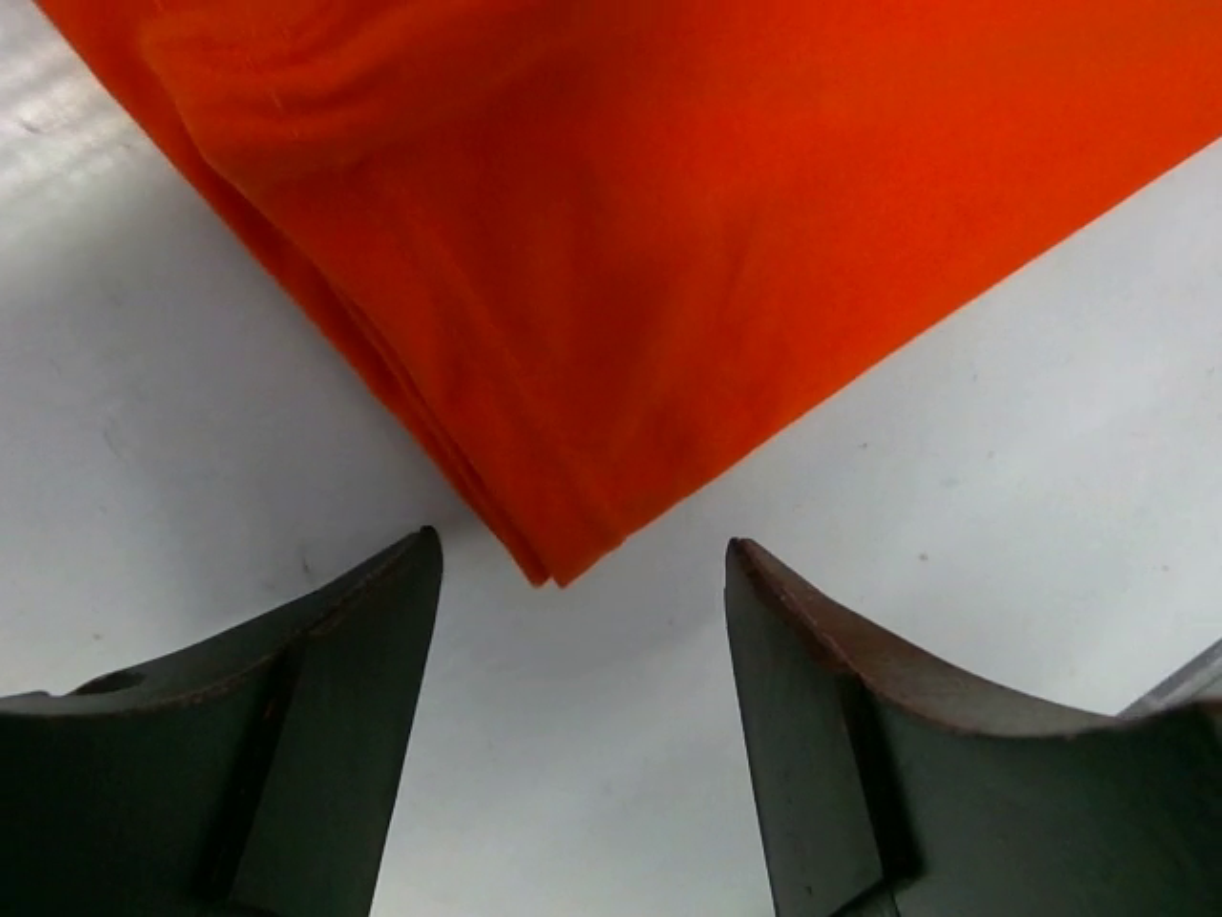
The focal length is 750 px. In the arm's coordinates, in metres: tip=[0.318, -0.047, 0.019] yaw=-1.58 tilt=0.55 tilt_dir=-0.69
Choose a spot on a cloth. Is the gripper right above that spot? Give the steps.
Cloth: pixel (600, 237)
Going straight down, the gripper lands at: (576, 548)
Gap right in the picture ~ 0.006 m
Gap up in the picture ~ 0.060 m
Picture right, in the arm's axes = (cos(yaw), sin(yaw)) = (cos(-1.58), sin(-1.58)) = (-0.009, -1.000)
Picture up, in the arm's axes = (-sin(yaw), cos(yaw)) = (1.000, -0.009)
Move = gap right * picture right + gap up * picture up = 0.006 * (-0.009, -1.000) + 0.060 * (1.000, -0.009) = (0.060, -0.007) m
Goal = tip + move = (0.318, -0.047) + (0.060, -0.007) = (0.378, -0.054) m
Length of the move = sqrt(0.060**2 + (-0.007)**2) = 0.060 m
Lined up (within 0.02 m)? 0.060 >= 0.02, so no
